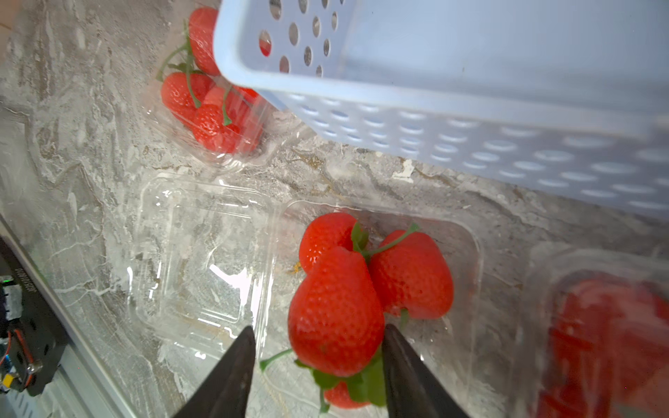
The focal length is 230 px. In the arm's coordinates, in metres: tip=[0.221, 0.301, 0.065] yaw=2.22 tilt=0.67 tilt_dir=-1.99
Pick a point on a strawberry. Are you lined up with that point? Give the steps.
Strawberry: at (334, 311)
Going straight down, the gripper lands at: (322, 339)
Offset right in the image ≈ 0.007 m
Offset up in the image ≈ 0.012 m
Image right, in the arm's axes = (cos(yaw), sin(yaw)) = (cos(2.22), sin(2.22)) = (-0.605, 0.797)
Image up, in the arm's axes = (-sin(yaw), cos(yaw)) = (-0.797, -0.605)
Move = offset right * image right + offset up * image up = 0.007 * (-0.605, 0.797) + 0.012 * (-0.797, -0.605) = (-0.014, -0.002) m
Target = tip + move = (0.221, 0.301) + (-0.014, -0.002) = (0.207, 0.299) m
Distance to move = sqrt((-0.014)^2 + (-0.002)^2) = 0.014 m
Lined up (within 0.02 m)? 0.014 < 0.02, so yes
